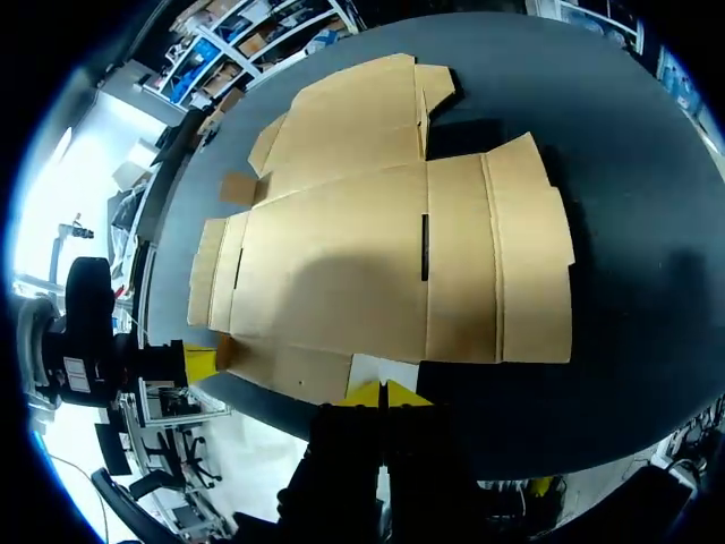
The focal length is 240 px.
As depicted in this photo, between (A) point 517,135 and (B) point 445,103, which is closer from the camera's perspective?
(A) point 517,135

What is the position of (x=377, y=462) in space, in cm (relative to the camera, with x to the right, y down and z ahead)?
(-0.1, 5.4, 6.1)

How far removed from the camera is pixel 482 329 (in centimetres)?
12.0

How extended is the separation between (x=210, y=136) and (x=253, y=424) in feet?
4.96

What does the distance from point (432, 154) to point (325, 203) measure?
93 millimetres

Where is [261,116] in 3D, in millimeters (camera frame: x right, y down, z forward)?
(-217, -319, 307)

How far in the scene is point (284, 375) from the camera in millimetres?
167

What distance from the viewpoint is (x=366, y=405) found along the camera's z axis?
8.4 cm

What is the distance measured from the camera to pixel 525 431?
0.328ft

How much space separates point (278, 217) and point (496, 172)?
18.9cm

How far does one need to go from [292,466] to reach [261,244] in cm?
135.0

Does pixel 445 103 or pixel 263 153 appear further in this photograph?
pixel 263 153

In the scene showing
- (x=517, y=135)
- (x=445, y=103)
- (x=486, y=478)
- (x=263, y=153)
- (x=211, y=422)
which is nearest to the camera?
(x=486, y=478)

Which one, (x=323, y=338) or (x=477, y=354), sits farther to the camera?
(x=323, y=338)

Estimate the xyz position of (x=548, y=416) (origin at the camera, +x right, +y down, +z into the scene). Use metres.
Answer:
(0.096, 0.071, 0.096)

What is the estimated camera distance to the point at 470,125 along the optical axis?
5.74 inches

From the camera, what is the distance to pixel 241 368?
0.605ft

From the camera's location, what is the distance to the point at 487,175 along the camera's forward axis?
0.13 m

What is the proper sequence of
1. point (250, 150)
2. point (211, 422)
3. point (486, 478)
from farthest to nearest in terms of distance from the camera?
point (211, 422)
point (250, 150)
point (486, 478)

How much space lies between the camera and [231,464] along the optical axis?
1.23 m

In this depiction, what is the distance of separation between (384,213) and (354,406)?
124 mm

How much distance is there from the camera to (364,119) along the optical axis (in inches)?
7.44

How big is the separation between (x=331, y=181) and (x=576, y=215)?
0.19 m
